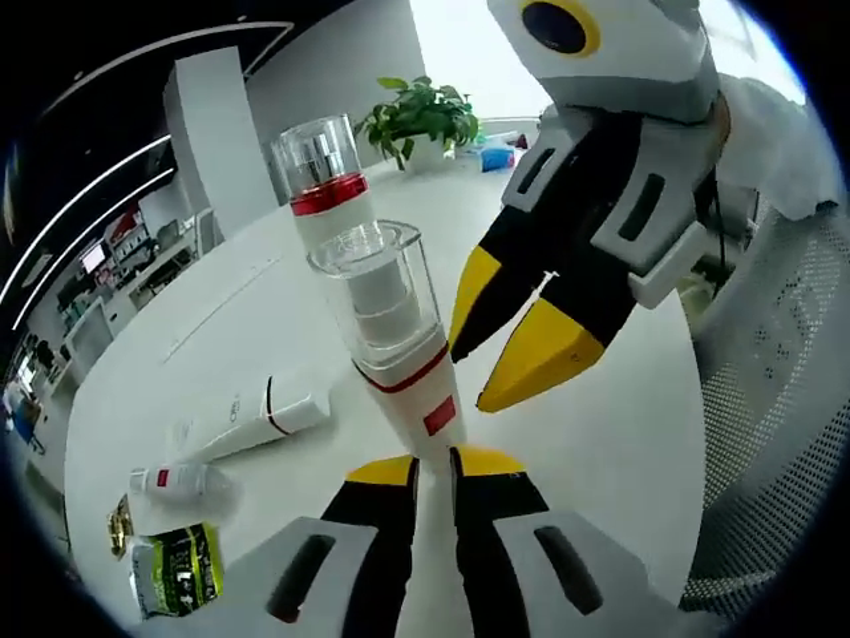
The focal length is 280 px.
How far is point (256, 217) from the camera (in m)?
2.33
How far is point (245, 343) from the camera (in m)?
0.27
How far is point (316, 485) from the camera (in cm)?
13.7
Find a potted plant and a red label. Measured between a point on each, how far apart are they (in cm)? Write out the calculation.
Potted plant: pixel (429, 118), depth ≈ 67.2 cm
Red label: pixel (434, 422), depth ≈ 9.9 cm
Difference across the image ≈ 62.2 cm
Depth difference = 67.2 - 9.9 = 57.3 cm
Straight-line distance = sqrt(difference across the image^2 + depth difference^2) = sqrt(62.2^2 + 57.3^2) = 84.6 cm
